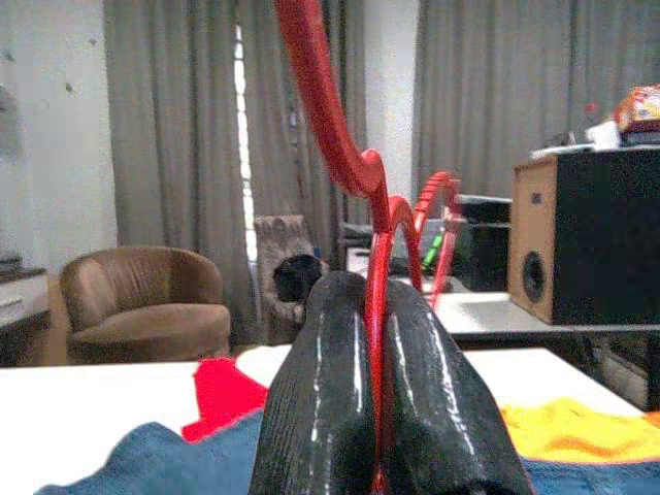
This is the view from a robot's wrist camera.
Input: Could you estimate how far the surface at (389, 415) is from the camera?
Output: Close to 6.3 centimetres.
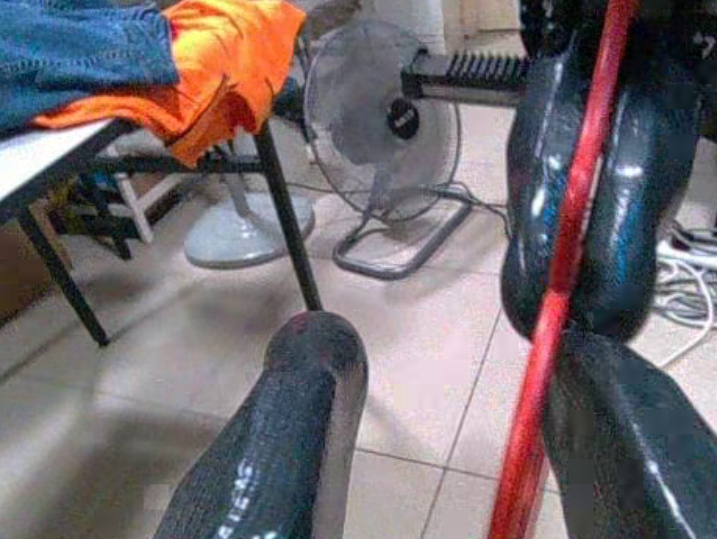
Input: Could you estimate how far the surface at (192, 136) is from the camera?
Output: Close to 76.5 centimetres.
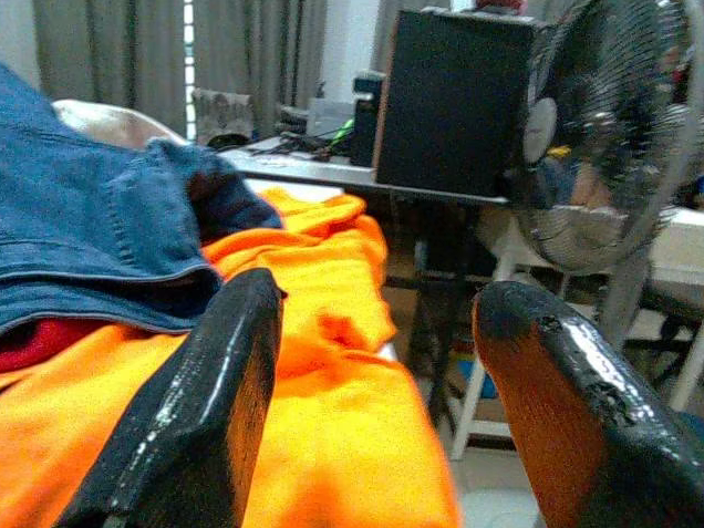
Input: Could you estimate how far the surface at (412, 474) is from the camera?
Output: Close to 18.3 centimetres.
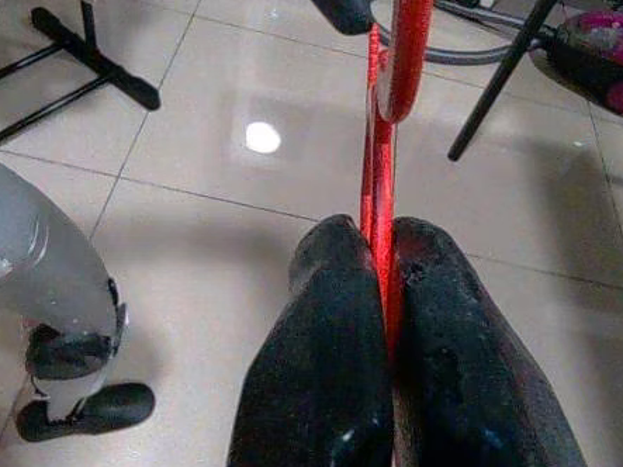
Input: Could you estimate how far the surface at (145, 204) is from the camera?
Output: Close to 108.1 centimetres.
